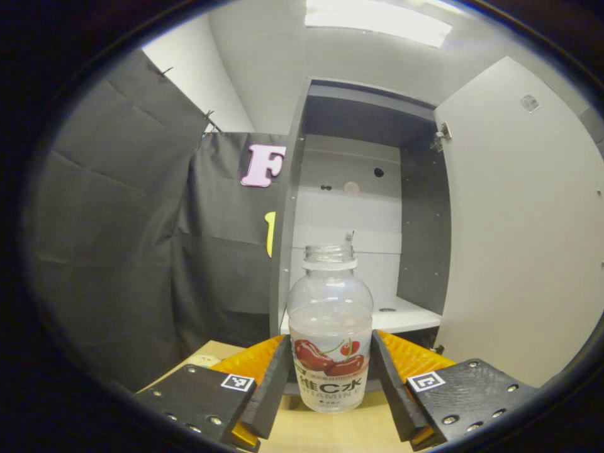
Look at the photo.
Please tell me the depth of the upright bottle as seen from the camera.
Its depth is about 4.9 in.
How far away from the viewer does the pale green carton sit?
I can't tell, because I don't see any pale green carton.
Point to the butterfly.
I can't see the butterfly here.
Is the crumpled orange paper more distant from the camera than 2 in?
There isn't a crumpled orange paper in this view.
